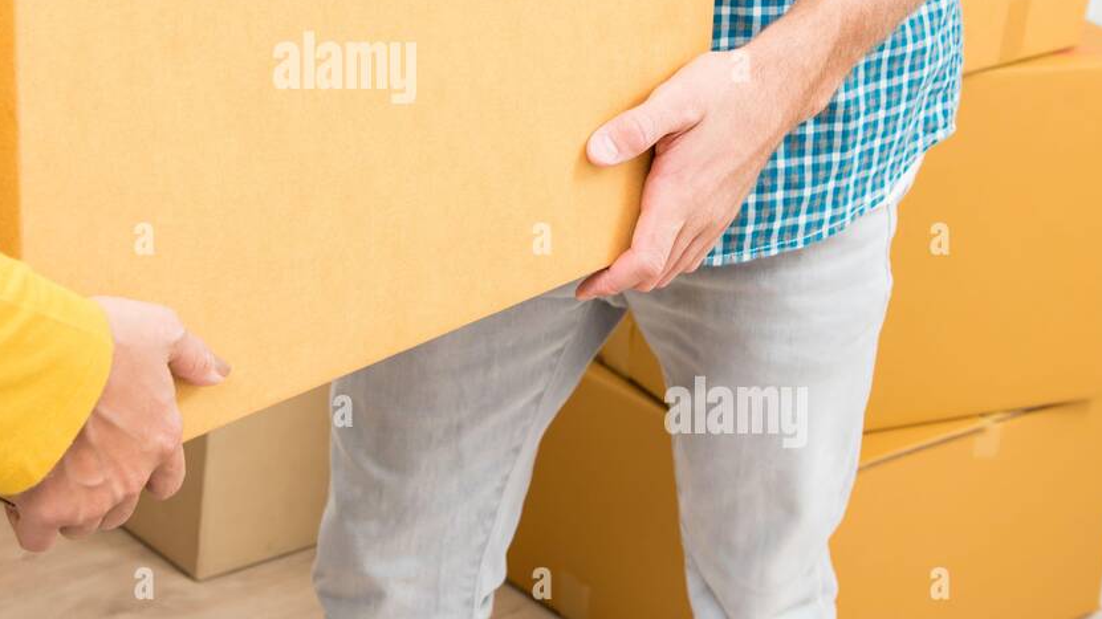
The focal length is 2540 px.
Input: How far away from the viewer does the light gray jeans sit?
Output: 2.12 m
Input: Tell me if the surface at 390,24 is beyond 0.7 m from the camera. Reply YES or NO.
Output: YES
Input: Depth estimate for the surface at 748,431, please.
Output: 2.08 m
Input: How much more distant from the viewpoint is the surface at 791,272 than the surface at 487,195?
Output: 0.37 m
